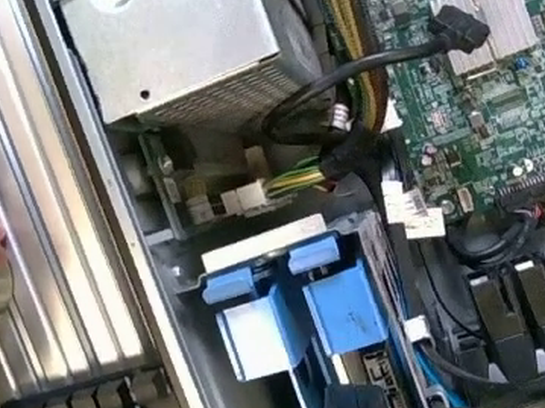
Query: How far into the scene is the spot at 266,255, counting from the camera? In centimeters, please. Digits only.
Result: 20.9
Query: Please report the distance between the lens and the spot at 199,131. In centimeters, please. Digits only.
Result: 25.4
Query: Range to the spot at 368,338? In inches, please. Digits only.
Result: 7.8
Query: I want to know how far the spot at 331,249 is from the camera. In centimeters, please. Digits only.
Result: 19.7
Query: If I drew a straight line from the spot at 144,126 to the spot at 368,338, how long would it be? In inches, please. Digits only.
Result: 4.3
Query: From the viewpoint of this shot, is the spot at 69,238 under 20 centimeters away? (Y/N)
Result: N
